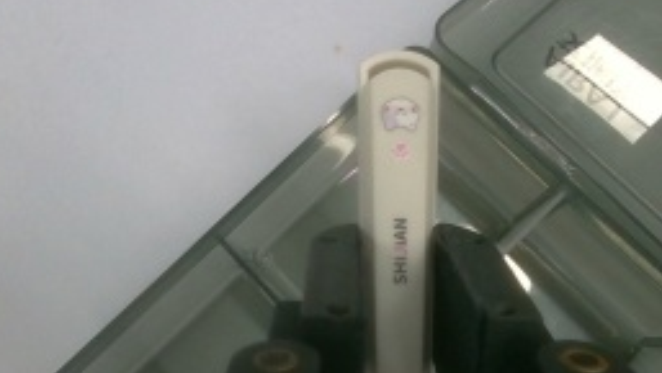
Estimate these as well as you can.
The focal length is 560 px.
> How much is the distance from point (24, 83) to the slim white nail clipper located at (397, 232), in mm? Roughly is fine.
Roughly 151 mm.
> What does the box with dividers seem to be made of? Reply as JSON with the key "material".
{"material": "plastic"}
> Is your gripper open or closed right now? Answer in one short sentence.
My gripper is closed on an object.
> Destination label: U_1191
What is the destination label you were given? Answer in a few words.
U_1191
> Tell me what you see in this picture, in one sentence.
Two black gripper fingers hold a slim cream nail clipper with a cartoon animal and lettering on it, above a see-through grey compartment box on a pale surface.
